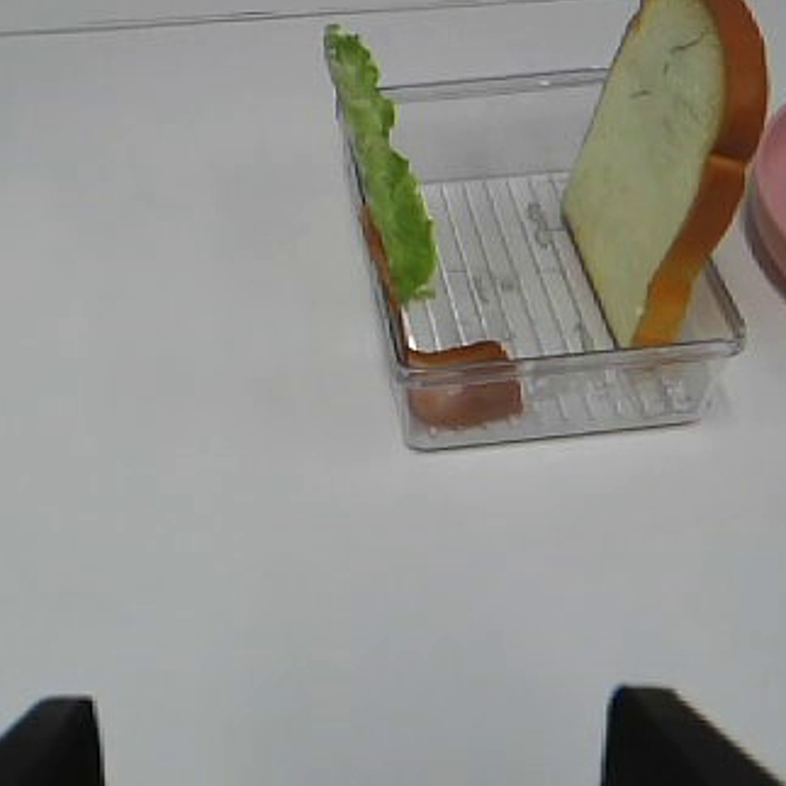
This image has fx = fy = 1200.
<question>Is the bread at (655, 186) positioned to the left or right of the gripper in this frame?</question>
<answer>Right</answer>
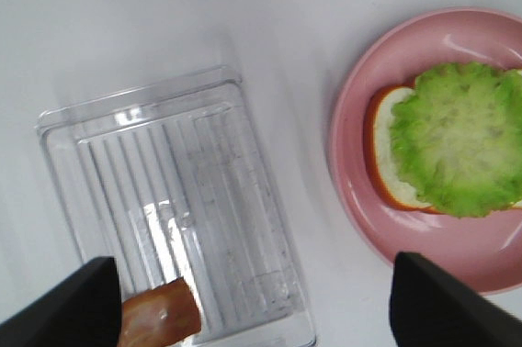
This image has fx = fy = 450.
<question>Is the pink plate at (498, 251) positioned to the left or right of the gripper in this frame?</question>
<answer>Right</answer>
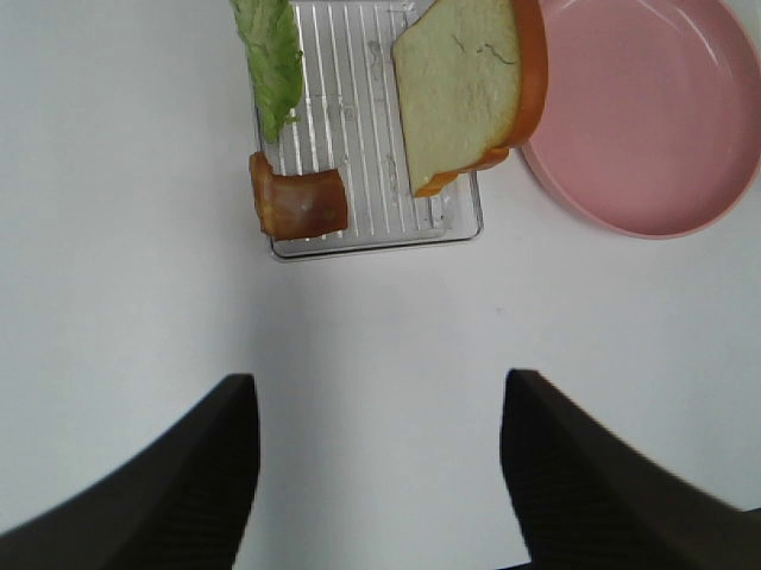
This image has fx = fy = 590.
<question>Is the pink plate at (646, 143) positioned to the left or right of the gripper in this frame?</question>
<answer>Right</answer>
